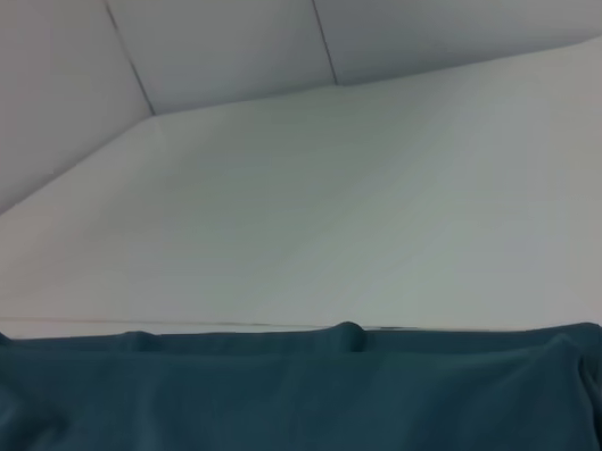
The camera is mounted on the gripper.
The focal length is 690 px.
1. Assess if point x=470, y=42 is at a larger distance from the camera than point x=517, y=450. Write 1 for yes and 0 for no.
1
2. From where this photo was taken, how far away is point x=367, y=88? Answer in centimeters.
Approx. 102.7 cm
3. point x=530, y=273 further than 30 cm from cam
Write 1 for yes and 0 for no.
1
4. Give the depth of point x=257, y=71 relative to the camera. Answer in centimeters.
Approx. 112.4 cm
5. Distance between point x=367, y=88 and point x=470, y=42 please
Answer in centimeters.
Approx. 16.1 cm
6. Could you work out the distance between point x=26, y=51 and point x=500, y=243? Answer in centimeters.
Approx. 83.7 cm
